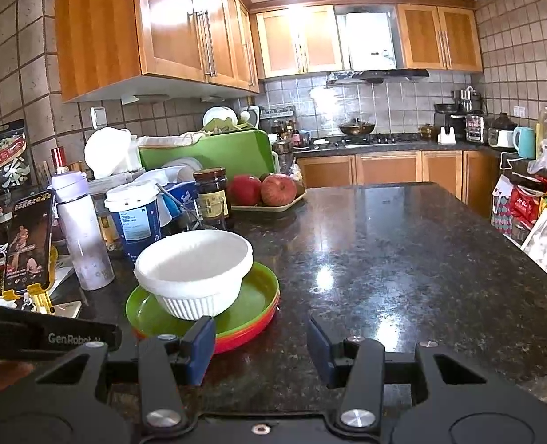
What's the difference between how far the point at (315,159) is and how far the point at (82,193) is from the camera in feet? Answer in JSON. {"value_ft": 8}
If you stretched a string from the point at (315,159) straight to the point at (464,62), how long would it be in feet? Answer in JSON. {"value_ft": 6}
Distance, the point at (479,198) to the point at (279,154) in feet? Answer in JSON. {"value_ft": 6}
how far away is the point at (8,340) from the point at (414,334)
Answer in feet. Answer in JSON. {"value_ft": 1}
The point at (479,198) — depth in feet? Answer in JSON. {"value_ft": 9}
